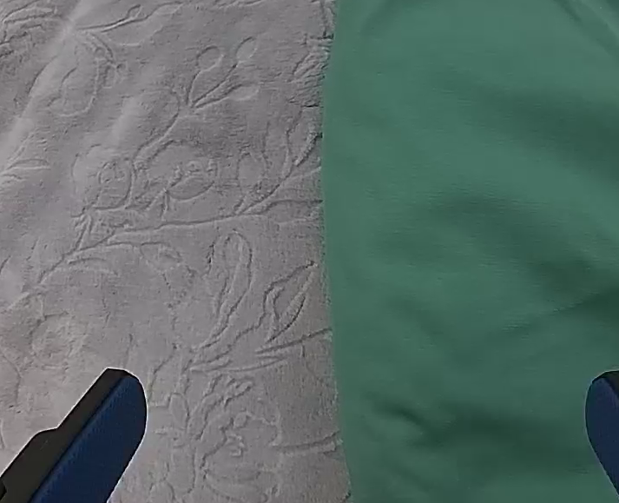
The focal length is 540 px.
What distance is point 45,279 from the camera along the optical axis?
0.703ft

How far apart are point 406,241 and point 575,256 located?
59 mm

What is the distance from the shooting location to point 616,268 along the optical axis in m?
0.166

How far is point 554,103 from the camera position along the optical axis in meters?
0.174

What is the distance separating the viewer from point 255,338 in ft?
0.663

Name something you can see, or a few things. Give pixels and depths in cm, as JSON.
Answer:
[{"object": "folded green garment", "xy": [543, 201], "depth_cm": 17.0}, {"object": "bed", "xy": [56, 115], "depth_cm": 22.8}]

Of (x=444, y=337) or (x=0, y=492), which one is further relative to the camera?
(x=444, y=337)

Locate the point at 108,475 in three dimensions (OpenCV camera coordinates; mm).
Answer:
(-39, 44, 93)

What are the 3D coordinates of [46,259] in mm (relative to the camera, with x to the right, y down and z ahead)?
(-116, 5, 216)

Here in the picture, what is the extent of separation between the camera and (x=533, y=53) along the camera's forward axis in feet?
0.581

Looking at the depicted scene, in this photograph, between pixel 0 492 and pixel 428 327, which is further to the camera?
pixel 428 327

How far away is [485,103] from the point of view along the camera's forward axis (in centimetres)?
17.6

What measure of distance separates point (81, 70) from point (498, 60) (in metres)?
0.187

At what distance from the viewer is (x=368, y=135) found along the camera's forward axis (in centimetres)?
18.1

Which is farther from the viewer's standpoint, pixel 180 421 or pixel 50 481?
pixel 180 421

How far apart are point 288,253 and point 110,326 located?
0.079 meters

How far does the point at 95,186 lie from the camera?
219 mm

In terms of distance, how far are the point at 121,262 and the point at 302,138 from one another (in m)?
0.091
